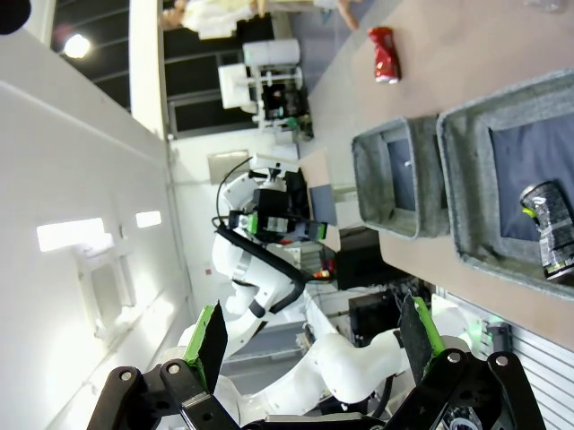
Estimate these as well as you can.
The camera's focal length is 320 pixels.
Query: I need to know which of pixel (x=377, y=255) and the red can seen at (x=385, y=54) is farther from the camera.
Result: pixel (x=377, y=255)
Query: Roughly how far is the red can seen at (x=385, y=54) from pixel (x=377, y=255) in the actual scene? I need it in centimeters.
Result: 136.7 cm
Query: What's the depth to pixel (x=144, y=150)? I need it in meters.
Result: 4.348 m
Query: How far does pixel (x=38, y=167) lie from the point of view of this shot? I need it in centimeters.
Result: 184.4 cm
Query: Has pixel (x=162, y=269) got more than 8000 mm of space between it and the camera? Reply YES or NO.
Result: NO
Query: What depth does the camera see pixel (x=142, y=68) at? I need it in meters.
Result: 5.035 m
